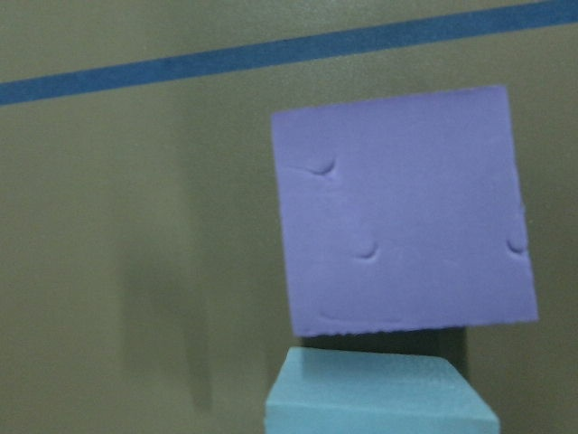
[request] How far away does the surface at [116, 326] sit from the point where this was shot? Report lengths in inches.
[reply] From the lens, the surface at [116, 326] is about 7.0 in away.
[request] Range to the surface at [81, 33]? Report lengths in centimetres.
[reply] From the viewpoint of this photo, the surface at [81, 33] is 18.3 cm away.
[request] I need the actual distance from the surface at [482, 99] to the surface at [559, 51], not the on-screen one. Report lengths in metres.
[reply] Measured in 3D, the distance from the surface at [482, 99] to the surface at [559, 51] is 0.085 m.
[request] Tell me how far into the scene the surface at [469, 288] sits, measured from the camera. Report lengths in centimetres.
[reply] The surface at [469, 288] is at a depth of 10.4 cm.
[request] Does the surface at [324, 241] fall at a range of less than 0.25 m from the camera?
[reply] yes
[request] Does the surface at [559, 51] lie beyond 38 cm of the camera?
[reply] no
